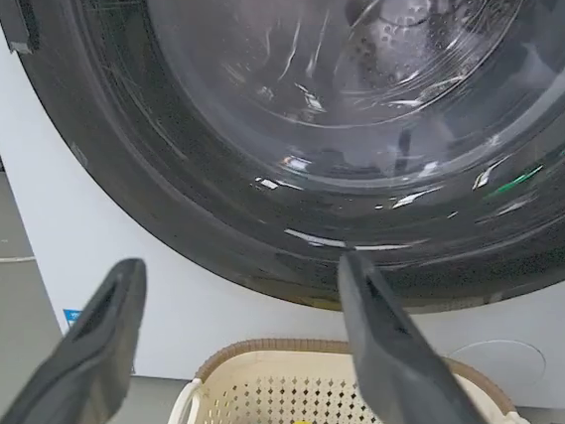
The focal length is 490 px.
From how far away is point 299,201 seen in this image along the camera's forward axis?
41.0cm

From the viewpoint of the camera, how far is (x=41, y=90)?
35.4 cm

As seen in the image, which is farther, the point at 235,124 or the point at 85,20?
the point at 235,124

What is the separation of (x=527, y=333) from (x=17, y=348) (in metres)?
0.664

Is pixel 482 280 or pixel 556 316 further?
pixel 556 316

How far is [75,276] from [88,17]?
0.274m

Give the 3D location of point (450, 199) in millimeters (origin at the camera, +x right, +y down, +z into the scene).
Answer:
(132, -9, 395)

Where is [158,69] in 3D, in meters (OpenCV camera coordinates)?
(-0.098, -0.111, 0.380)

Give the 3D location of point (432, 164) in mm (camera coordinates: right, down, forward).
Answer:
(123, -39, 413)

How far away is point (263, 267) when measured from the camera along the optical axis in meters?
0.423

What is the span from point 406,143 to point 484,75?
77 millimetres

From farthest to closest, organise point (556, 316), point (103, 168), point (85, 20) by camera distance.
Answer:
point (556, 316) > point (103, 168) > point (85, 20)

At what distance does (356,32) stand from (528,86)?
137 mm

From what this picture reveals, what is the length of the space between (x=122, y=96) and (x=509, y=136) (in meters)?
0.300

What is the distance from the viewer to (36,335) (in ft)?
2.263

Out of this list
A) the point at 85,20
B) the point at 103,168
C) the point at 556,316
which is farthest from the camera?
the point at 556,316

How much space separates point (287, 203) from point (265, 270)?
0.209ft

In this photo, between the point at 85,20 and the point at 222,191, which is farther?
the point at 222,191

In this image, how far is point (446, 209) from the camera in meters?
0.394

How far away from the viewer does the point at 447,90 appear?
15.91 inches

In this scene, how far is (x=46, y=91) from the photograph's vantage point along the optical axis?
0.353m

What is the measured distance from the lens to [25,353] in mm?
660

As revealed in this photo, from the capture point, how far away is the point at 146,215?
1.329 ft
